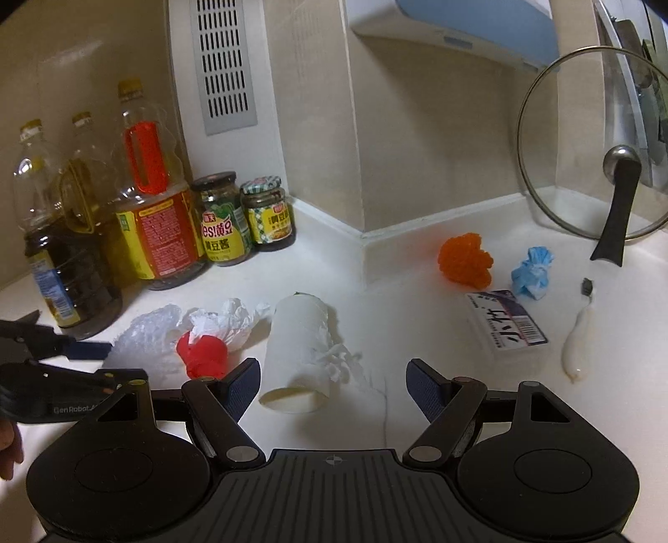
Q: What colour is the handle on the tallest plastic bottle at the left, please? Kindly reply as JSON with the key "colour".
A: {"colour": "red"}
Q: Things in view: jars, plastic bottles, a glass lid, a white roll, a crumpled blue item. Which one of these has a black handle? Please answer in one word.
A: Lid
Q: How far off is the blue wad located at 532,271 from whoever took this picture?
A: 27.8 centimeters
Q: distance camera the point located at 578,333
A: 22.2 centimeters
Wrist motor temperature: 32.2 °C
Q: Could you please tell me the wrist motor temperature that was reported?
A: The wrist motor temperature is 32.2 °C.
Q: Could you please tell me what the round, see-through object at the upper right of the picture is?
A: A glass pot lid
